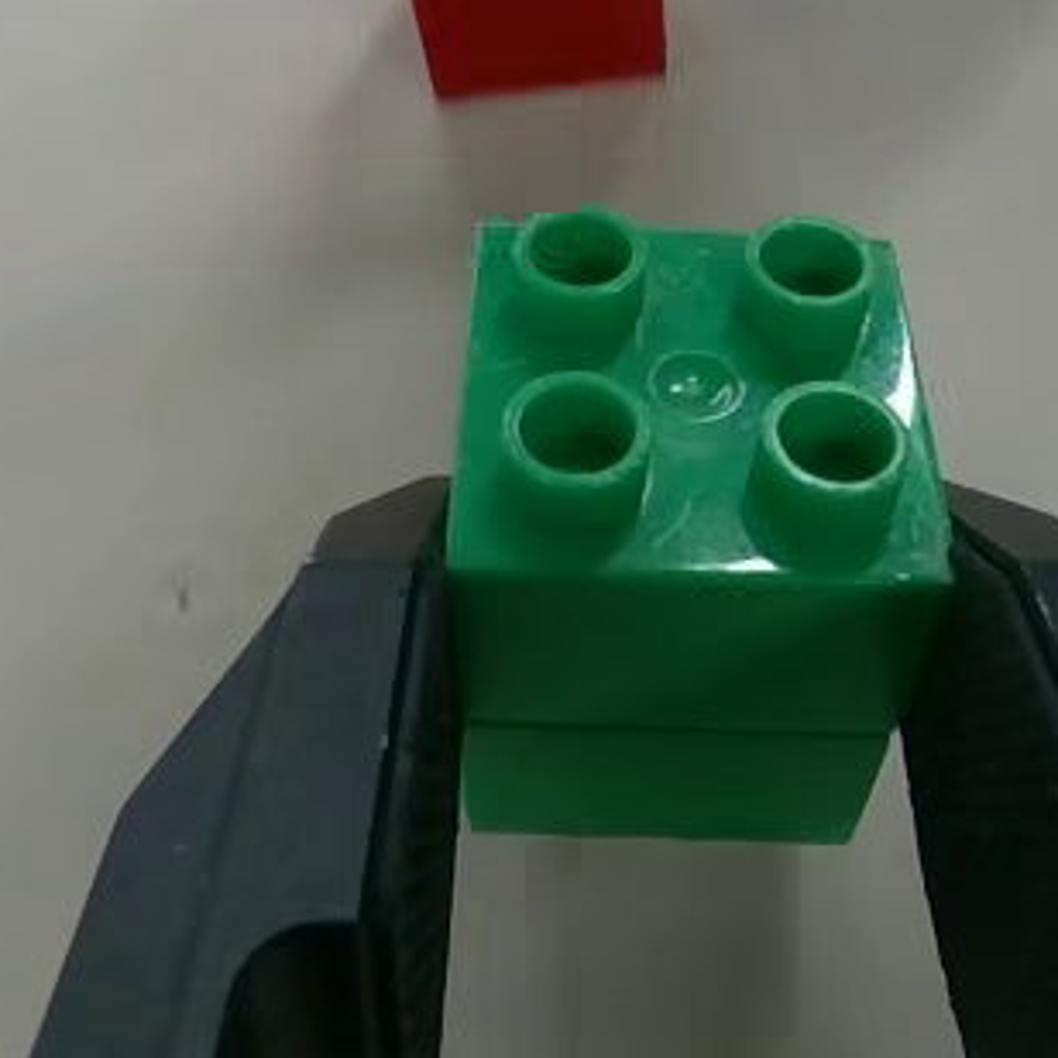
<question>Would you mind estimating how wide the green cube located at (699, 510) is? I need it in cm. Round it.</question>
<answer>3 centimeters</answer>
<question>From where this photo was taken, how far away is the green cube located at (699, 510)? I need it in cm. Round it.</question>
<answer>8 centimeters</answer>
